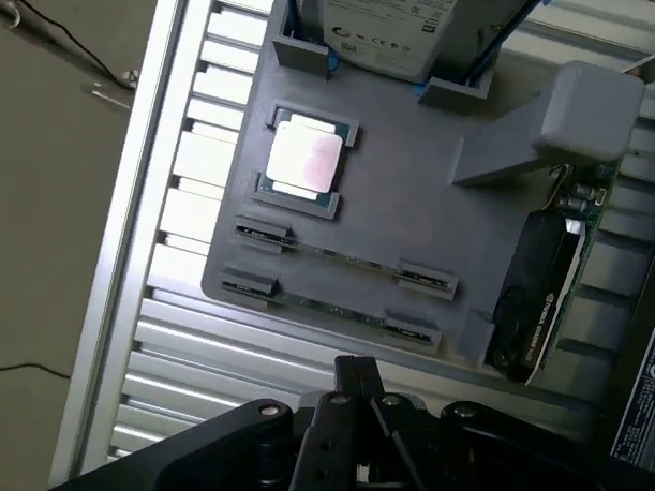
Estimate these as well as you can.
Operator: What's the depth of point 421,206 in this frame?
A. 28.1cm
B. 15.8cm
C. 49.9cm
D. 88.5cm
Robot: A
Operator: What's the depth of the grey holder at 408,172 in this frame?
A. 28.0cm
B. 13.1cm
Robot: A
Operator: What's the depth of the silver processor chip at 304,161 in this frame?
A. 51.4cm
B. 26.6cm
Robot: B
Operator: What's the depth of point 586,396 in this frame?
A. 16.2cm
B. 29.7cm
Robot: B
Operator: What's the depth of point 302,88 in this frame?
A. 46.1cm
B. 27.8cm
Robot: B
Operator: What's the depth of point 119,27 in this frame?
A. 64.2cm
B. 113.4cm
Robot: B
